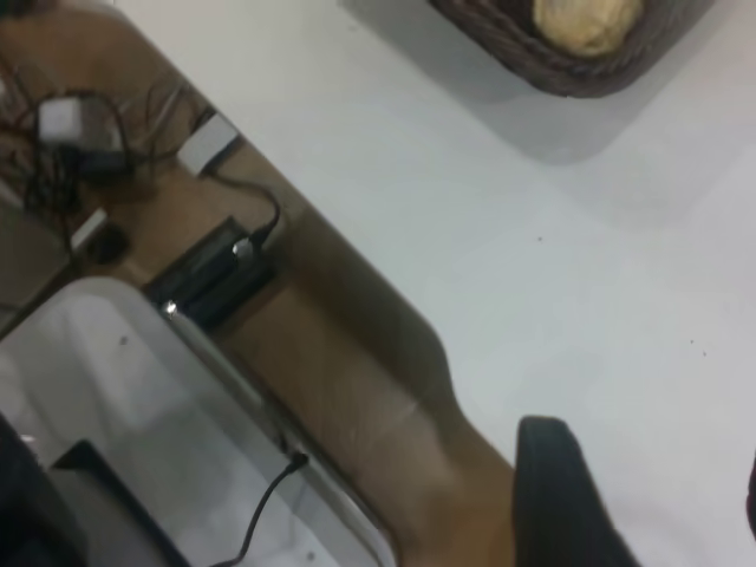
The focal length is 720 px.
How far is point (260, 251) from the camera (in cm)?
134.7
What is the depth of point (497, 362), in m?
0.419
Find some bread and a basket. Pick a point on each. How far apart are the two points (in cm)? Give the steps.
Bread: pixel (588, 28), depth ≈ 39.4 cm
Basket: pixel (500, 24), depth ≈ 36.1 cm
Offset across the image ≈ 5.4 cm
Depth offset = 39.4 - 36.1 = 3.3 cm
Straight-line distance = √(offset across the image² + depth offset²) = √(5.4² + 3.3²) = 6.3 cm
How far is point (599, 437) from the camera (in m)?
0.405
